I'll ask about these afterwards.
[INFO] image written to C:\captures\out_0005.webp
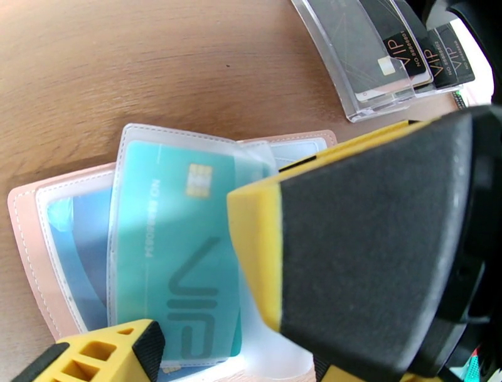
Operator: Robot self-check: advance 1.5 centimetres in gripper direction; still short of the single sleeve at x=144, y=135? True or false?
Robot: True.
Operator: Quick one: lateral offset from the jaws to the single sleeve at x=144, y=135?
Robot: Left: 3.8 centimetres.
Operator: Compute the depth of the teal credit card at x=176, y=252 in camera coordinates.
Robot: 9.4 centimetres.
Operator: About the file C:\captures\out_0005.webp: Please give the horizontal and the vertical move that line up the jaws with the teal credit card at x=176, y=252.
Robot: Left: 2.6 centimetres, up: 2.4 centimetres.
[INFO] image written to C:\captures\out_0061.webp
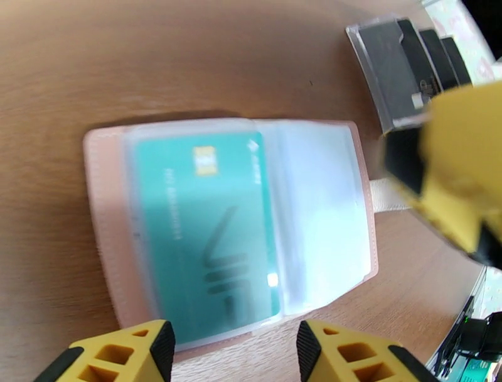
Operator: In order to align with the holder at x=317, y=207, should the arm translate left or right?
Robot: Right.
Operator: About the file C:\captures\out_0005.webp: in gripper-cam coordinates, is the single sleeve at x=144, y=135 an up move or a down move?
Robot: Up.
